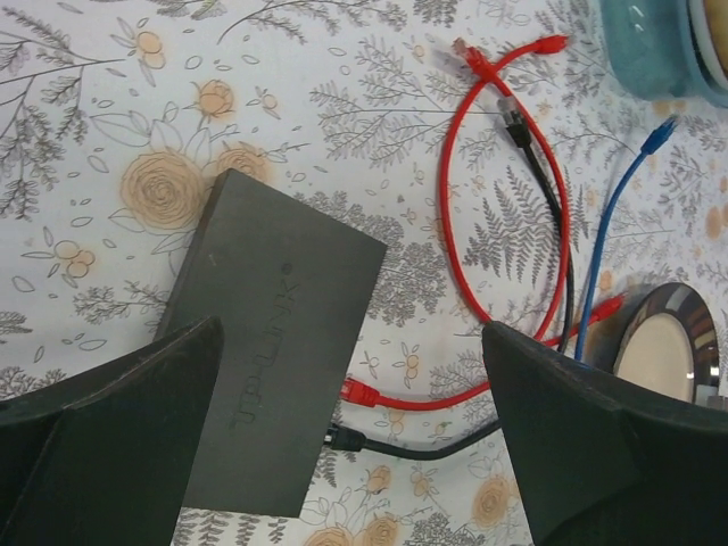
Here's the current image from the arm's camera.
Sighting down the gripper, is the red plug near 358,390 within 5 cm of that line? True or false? false
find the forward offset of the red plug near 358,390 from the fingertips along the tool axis around 1.4 in
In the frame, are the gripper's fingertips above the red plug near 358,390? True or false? true
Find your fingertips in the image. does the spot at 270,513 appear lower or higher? lower
